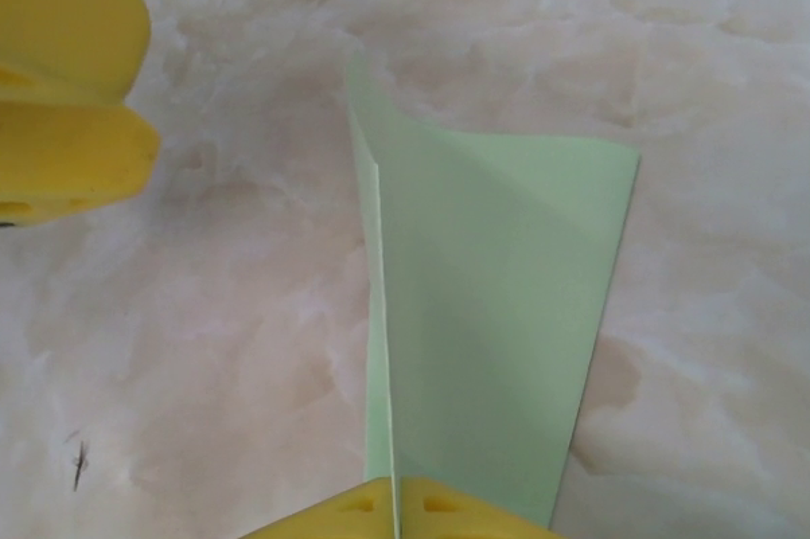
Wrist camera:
Prompt: Compute the lateral displacement of the green paper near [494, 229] from the center of the fingertips. I need it in cm.
Response: Right: 2.4 cm.

Prompt: In the picture from the camera on the wrist, what's the up/down difference between the green paper and the gripper's direction line? I need it in cm.
Response: Up: 3.0 cm.

Prompt: How far does the hand have to reach forward to get level with the green paper? I need it in cm.
Response: Roughly 6.5 cm.

